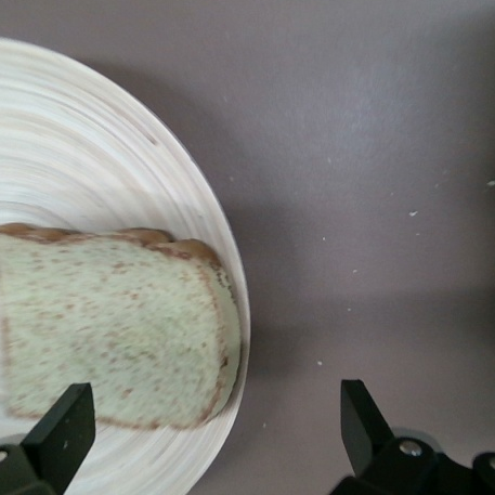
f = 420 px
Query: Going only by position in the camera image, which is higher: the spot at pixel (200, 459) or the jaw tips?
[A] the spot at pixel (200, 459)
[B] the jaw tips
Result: [B] the jaw tips
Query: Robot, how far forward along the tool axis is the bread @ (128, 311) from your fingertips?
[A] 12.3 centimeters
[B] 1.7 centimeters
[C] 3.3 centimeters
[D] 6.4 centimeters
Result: [D] 6.4 centimeters
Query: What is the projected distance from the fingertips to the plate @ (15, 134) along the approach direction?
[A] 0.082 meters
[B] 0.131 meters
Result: [A] 0.082 meters
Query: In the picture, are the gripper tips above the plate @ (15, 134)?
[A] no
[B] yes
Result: [A] no
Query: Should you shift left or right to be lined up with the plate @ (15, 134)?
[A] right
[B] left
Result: [B] left
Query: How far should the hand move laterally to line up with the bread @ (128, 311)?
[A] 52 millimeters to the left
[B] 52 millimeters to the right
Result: [A] 52 millimeters to the left
